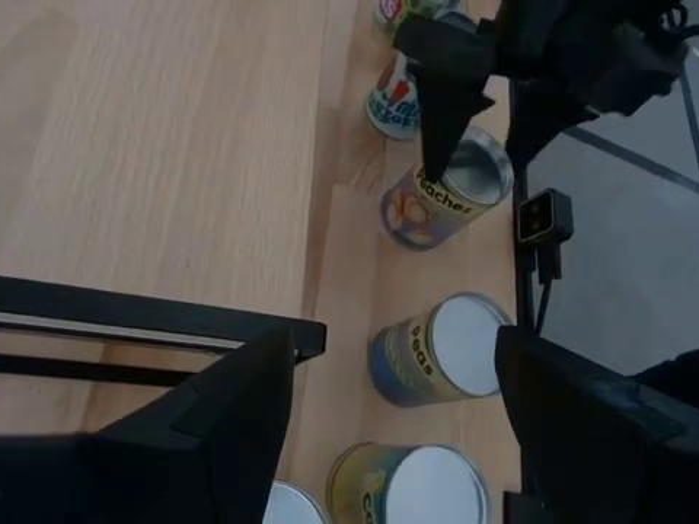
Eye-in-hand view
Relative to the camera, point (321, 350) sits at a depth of 17.7 centimeters.
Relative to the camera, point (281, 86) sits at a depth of 24.9 centimeters.
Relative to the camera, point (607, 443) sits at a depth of 6.7 centimeters.
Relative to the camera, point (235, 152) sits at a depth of 22.6 centimeters.
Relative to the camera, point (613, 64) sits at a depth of 25.5 centimeters.
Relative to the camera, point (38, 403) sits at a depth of 28.6 centimeters.
